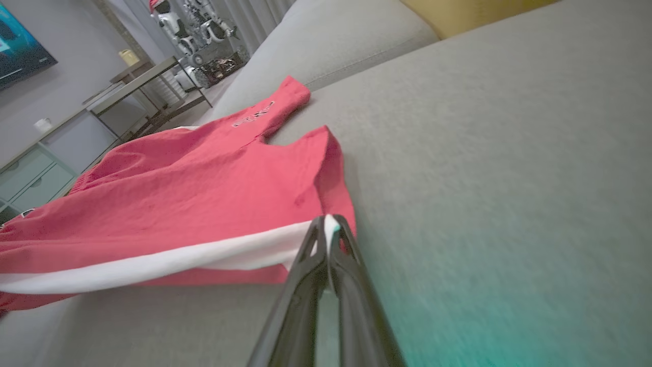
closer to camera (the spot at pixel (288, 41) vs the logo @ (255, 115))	The logo @ (255, 115).
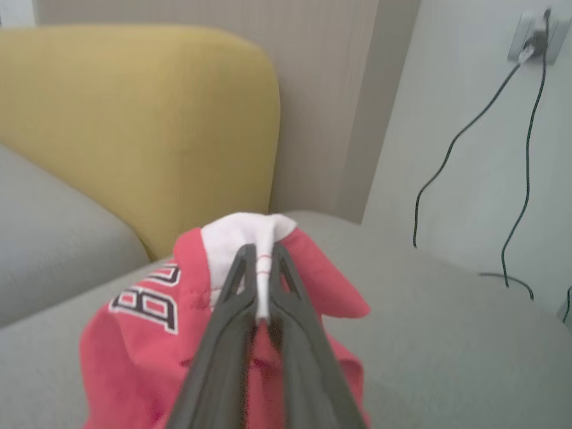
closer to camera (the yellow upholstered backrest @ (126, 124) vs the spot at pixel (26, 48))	The yellow upholstered backrest @ (126, 124).
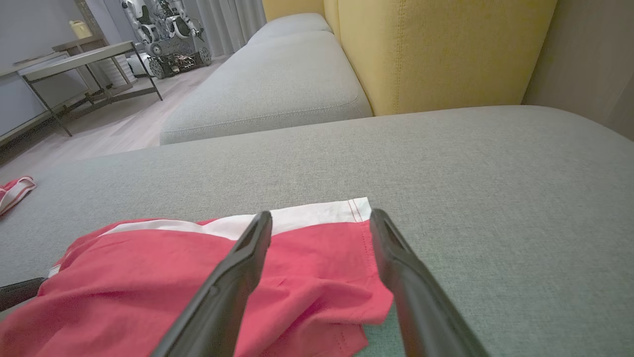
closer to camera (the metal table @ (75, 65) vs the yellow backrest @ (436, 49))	The yellow backrest.
